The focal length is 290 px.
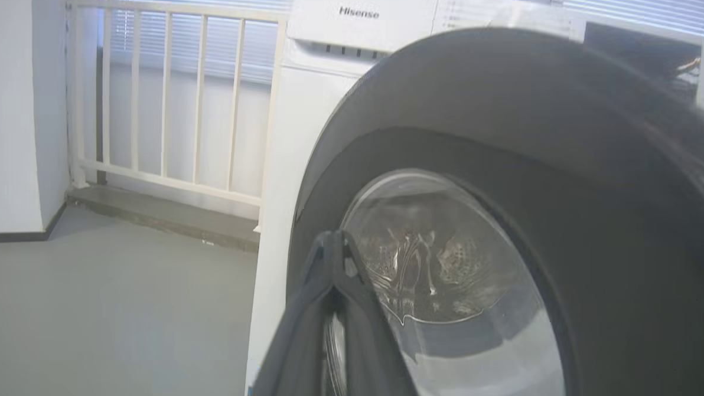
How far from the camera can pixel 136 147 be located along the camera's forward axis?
1.32 m

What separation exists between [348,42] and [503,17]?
0.19 metres

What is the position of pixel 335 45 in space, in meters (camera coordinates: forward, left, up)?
(0.376, 0.023, 0.202)

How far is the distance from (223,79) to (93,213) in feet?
3.10

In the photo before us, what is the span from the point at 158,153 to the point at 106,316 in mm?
793

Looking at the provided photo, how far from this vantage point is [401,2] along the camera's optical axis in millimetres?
362

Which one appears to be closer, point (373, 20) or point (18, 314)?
point (373, 20)

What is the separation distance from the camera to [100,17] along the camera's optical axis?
1171 mm

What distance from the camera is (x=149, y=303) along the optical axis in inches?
34.29

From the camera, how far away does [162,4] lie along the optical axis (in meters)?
1.10

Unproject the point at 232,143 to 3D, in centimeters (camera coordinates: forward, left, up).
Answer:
(124.1, 52.3, 23.6)

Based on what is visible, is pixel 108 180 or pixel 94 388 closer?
pixel 94 388

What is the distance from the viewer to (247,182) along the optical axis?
129.8cm

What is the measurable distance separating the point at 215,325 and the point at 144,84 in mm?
1111

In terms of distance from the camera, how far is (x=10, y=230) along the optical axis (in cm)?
103.4

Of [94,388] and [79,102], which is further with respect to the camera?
[79,102]

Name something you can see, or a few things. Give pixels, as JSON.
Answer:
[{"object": "washing machine door", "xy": [495, 130]}]

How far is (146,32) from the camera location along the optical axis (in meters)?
1.18
